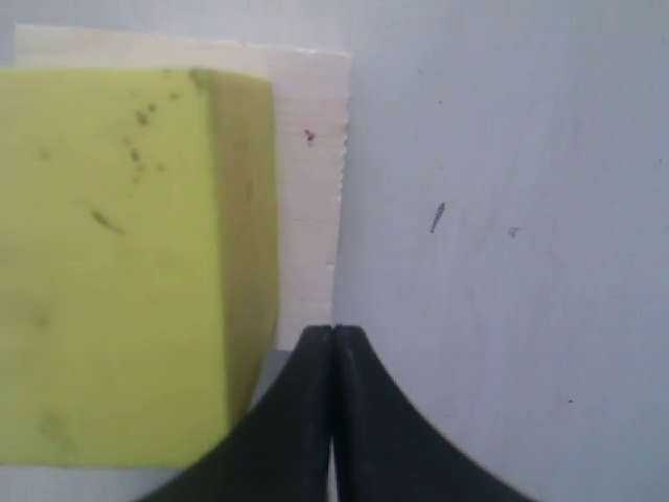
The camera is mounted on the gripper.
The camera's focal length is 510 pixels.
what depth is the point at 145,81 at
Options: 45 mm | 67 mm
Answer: 67 mm
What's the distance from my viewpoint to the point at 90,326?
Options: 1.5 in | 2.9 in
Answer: 2.9 in
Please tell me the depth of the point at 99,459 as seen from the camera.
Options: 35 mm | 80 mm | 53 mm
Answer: 80 mm
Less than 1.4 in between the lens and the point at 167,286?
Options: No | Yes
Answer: No
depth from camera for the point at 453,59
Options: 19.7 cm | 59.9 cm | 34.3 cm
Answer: 19.7 cm
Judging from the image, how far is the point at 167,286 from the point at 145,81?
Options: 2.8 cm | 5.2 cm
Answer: 2.8 cm
